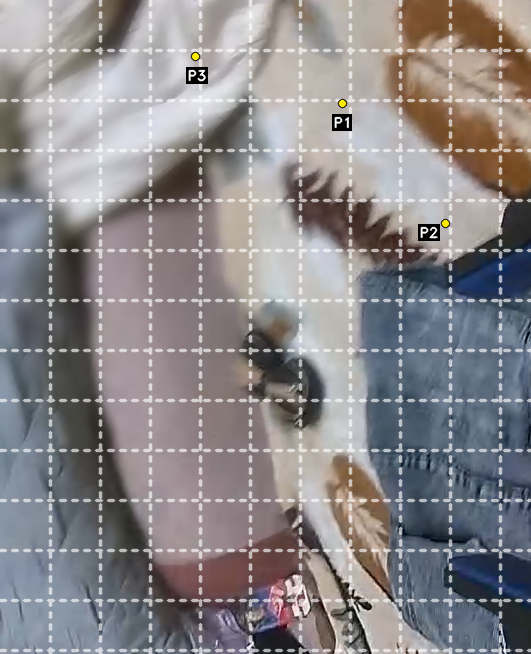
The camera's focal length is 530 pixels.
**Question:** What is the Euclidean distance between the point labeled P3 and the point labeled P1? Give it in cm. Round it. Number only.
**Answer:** 17

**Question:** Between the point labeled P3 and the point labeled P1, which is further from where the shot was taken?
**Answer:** point labeled P3

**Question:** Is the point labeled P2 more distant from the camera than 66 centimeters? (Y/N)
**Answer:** N

